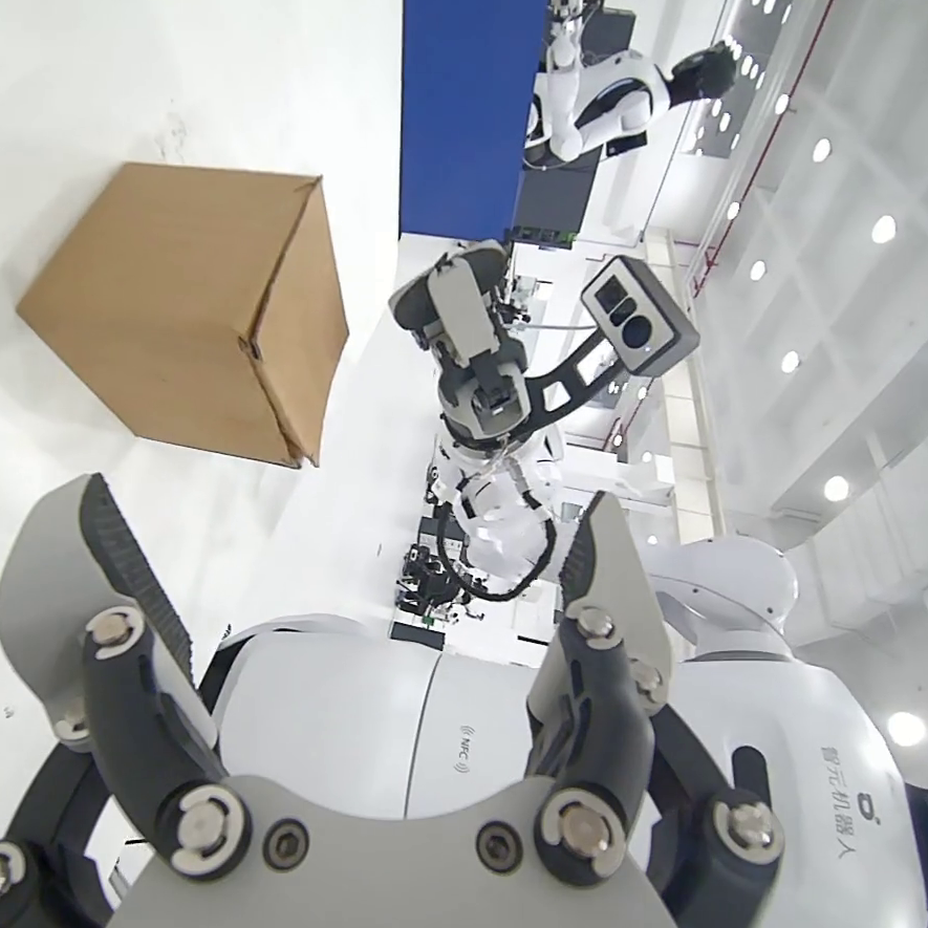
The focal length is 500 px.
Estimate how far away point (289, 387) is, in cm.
18.3
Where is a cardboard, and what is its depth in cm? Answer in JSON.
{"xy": [192, 300], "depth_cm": 15.6}
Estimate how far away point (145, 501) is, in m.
0.245
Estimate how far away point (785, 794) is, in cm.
35.3
